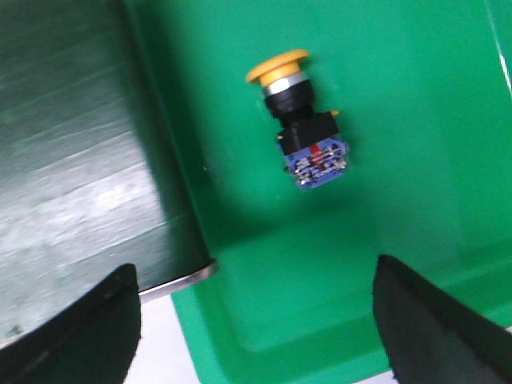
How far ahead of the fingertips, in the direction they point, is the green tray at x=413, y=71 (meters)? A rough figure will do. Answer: 0.17
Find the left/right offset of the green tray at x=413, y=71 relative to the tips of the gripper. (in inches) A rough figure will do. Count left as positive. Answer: -4
